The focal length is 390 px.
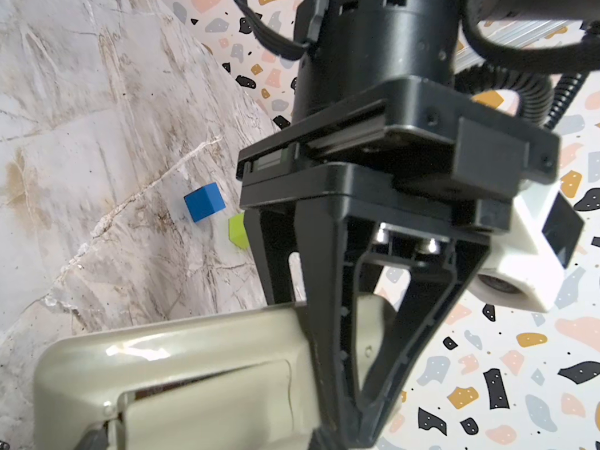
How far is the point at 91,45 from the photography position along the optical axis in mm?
349

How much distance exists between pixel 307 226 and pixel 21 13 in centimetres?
32.7

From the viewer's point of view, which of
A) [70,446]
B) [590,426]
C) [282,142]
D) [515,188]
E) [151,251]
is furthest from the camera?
[590,426]

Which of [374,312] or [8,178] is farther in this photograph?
[8,178]

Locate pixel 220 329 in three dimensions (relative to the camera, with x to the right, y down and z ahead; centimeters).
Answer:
(-2.6, 3.1, 12.1)

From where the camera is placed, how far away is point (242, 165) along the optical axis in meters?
0.177

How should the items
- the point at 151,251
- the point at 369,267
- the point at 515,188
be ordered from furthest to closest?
the point at 151,251 > the point at 369,267 > the point at 515,188

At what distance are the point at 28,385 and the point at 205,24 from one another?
602 millimetres

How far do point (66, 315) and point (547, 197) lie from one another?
27.3cm

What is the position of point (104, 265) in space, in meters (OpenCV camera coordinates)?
(-0.157, 0.030, 0.282)

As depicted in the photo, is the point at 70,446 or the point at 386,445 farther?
the point at 386,445

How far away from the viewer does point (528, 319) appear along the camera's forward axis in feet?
2.227

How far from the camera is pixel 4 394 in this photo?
0.187 m

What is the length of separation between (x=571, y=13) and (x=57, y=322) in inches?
11.69

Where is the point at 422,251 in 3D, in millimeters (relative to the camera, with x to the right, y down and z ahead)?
(37, 8, 139)

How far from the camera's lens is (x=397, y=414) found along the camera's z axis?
697mm

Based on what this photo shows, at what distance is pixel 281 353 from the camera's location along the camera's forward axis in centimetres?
12.8

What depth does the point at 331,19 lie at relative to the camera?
14.3cm

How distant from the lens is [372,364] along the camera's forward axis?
0.148 meters

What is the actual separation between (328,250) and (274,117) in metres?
0.782

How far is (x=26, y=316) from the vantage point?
0.694 feet

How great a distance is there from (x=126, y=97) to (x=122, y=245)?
0.161 metres
